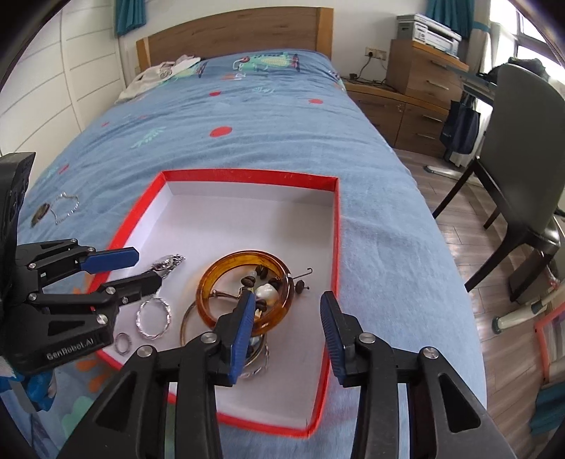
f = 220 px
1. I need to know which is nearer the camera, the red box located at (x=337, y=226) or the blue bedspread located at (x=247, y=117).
red box
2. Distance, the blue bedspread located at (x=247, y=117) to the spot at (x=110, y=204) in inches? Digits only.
13.0
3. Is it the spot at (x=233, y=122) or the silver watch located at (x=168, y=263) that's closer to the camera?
silver watch located at (x=168, y=263)
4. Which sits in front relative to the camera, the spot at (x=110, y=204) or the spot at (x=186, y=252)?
spot at (x=186, y=252)
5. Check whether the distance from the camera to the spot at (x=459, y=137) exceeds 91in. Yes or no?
No
